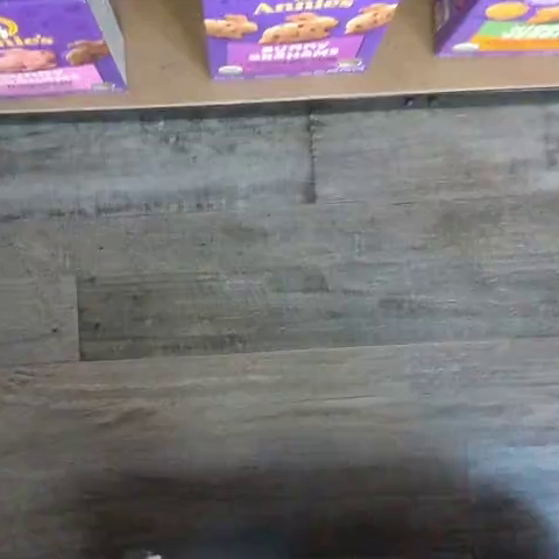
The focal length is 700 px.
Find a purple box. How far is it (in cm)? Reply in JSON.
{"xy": [256, 40], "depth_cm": 54.1}
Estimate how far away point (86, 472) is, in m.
0.684
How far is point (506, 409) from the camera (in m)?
0.668
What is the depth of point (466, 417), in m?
0.669
